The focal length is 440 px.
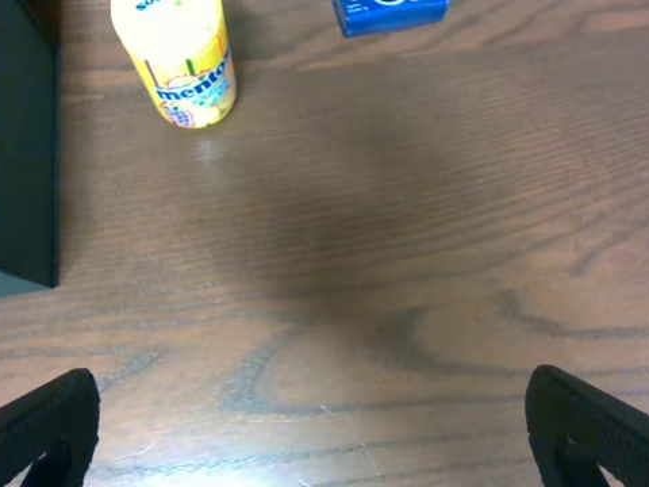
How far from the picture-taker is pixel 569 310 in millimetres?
277

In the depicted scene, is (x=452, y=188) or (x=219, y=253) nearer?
(x=219, y=253)

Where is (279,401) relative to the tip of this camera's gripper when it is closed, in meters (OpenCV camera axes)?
(-0.022, 0.056, 0.156)

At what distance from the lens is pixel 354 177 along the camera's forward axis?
29.3cm

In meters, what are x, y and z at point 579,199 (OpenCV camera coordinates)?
(0.170, -0.029, 0.299)

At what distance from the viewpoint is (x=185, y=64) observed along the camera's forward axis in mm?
230

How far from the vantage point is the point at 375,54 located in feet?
1.05

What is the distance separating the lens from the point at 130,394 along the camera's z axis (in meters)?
0.25

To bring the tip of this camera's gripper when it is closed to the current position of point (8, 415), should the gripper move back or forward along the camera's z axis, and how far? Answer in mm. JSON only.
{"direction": "back", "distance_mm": 24}

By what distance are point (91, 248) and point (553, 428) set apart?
26.5 centimetres

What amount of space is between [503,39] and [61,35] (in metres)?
0.33

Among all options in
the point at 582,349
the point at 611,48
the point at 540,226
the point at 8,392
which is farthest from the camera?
the point at 611,48

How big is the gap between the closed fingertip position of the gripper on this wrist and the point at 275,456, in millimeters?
172

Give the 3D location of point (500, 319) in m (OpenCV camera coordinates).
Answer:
(0.108, 0.047, 0.273)

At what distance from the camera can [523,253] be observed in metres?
0.29

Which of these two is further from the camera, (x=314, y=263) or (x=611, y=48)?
(x=611, y=48)

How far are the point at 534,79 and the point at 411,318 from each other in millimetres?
201

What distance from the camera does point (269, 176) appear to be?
289mm

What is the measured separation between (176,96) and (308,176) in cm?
9.5

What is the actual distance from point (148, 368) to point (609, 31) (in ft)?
1.33

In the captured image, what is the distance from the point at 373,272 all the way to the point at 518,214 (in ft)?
0.34

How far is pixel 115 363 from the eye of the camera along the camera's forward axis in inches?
9.84

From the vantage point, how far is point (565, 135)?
31.2 centimetres

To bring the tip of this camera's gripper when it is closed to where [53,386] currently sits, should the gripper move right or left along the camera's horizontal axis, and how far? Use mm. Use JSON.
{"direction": "left", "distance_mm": 48}

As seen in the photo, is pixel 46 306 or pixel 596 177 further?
pixel 596 177

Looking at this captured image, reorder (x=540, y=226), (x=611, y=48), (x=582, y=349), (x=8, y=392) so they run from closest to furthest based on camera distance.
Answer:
(x=8, y=392) → (x=582, y=349) → (x=540, y=226) → (x=611, y=48)

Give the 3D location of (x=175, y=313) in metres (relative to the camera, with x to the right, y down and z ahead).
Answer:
(-0.090, 0.042, 0.260)
